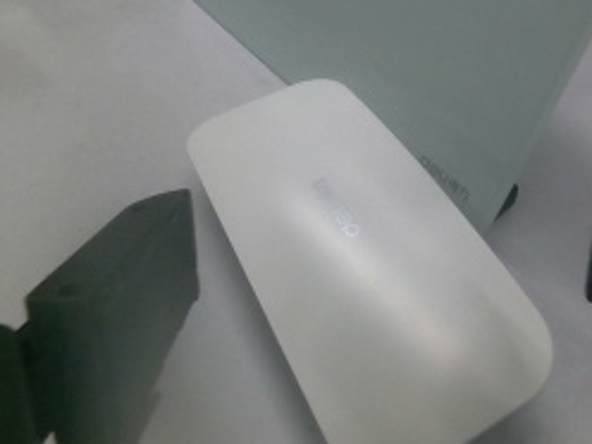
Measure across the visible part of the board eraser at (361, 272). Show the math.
Real size ≈ 5.8 cm
Edge pixels: (268, 319), (466, 220)
Apparent size = √((466 − 268)² + (319 − 220)²) = 221 px
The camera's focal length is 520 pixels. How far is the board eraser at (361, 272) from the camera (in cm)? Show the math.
Depth = focal length × real size ÷ apparent size = 520 × 5.8 ÷ 221 = 13.6 cm
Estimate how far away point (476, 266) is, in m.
0.13
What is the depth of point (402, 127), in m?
0.18
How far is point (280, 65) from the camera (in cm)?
22.7
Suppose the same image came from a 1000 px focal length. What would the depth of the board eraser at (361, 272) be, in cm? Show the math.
Depth = focal length × real size ÷ apparent size = 1000 × 5.8 ÷ 221 = 26.2 cm
